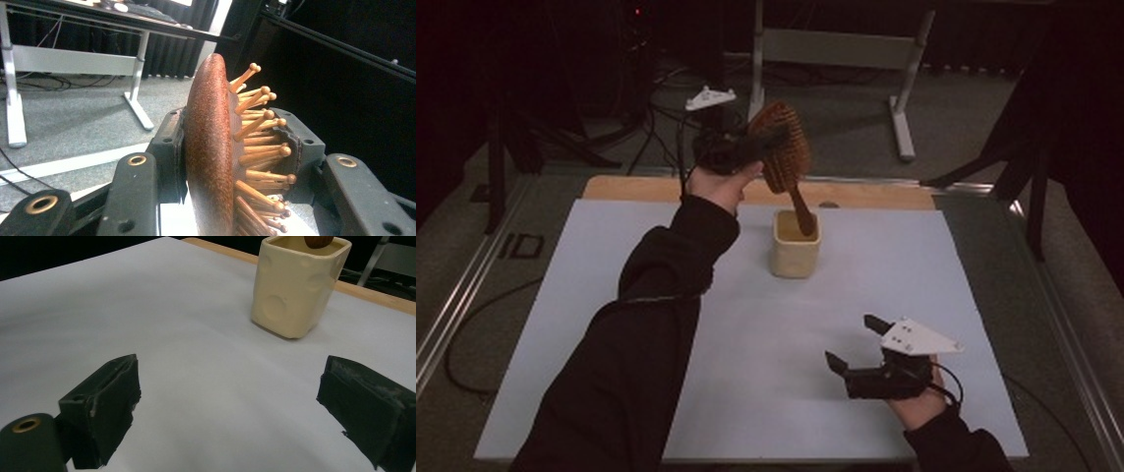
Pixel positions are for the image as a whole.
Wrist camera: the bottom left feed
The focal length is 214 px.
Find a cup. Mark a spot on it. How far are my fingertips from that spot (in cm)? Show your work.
Where the fingertips would meet: at (224, 370), depth ≈ 11.2 cm
Cup: at (296, 284), depth ≈ 22.9 cm
Forward = object depth - fingertip depth = 22.9 - 11.2 = 11.7 cm
Right of the fingertips ≈ 8.8 cm
Down from the fingertips ≈ -8.3 cm
Straight-line distance = √(forward² + right² + down²) = √(11.7² + 8.8² + (-8.3)²) = 16.8 cm
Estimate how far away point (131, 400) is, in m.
0.08
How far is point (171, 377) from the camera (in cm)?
23.9
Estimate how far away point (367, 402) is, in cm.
6.8
